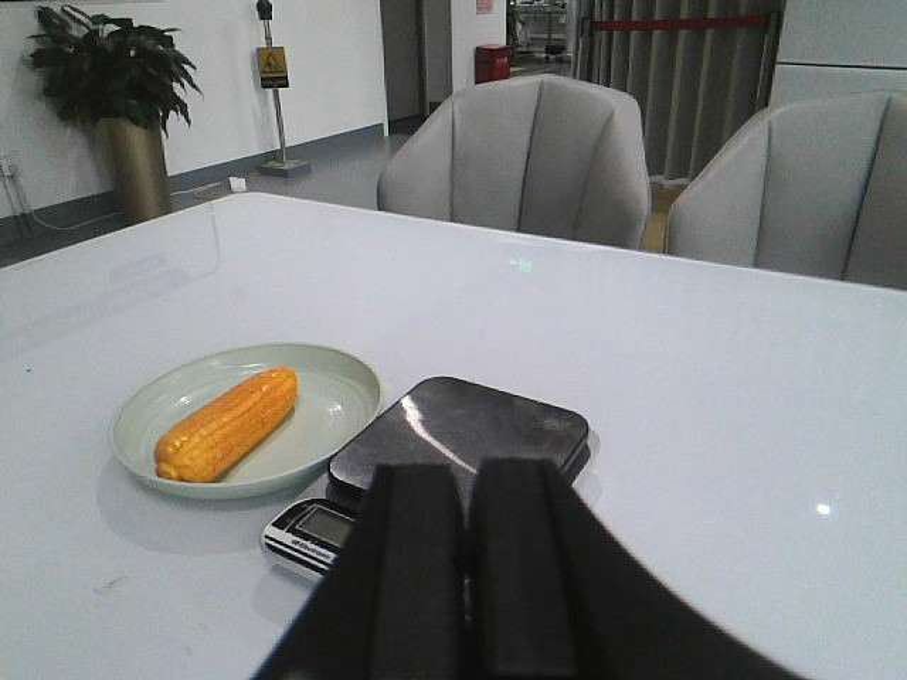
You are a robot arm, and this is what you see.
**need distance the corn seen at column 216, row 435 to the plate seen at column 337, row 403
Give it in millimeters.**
113 millimeters.

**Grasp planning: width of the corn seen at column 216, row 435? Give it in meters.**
0.043 meters.

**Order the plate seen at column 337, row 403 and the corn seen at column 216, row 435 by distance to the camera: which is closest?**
The corn.

